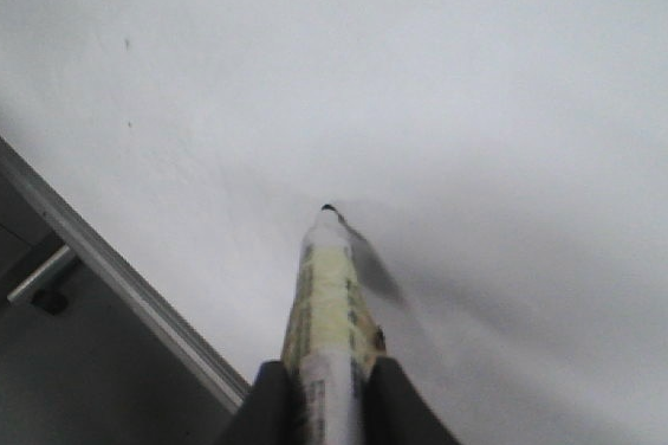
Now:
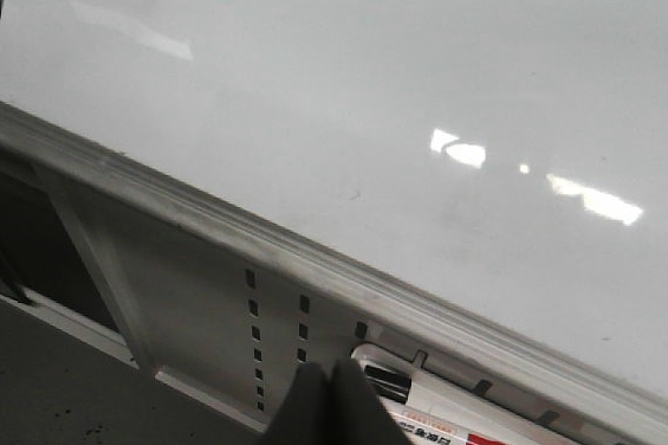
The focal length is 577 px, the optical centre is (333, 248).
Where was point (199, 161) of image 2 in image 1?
out of view
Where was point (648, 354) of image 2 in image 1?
out of view
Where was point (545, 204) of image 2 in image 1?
out of view
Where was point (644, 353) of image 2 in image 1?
out of view
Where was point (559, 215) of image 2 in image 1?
out of view
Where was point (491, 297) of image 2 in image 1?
out of view
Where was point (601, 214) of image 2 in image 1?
out of view
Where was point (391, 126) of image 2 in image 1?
out of view
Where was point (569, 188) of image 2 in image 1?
out of view
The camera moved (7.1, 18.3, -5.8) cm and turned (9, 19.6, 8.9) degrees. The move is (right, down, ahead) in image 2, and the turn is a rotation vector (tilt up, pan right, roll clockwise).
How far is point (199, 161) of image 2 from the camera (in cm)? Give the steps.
Match in image 1: out of view, so can't triangulate
Depth: about 24.1 cm
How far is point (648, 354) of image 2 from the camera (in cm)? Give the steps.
Match in image 1: out of view, so can't triangulate
Depth: about 20.5 cm
